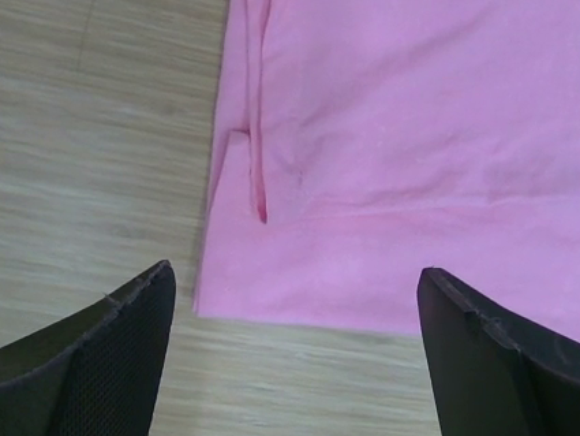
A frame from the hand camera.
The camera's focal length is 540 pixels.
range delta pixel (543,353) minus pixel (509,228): -22 centimetres
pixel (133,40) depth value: 27 centimetres
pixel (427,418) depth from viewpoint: 33 centimetres
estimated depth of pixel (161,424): 32 centimetres
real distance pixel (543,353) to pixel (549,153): 25 centimetres
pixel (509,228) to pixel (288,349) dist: 15 centimetres
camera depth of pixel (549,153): 30 centimetres
